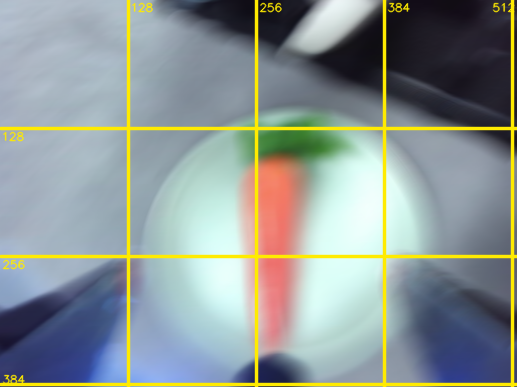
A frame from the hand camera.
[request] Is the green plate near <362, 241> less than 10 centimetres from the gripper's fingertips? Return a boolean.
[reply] false
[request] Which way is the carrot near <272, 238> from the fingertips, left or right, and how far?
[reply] Close to 0.5 centimetres right.
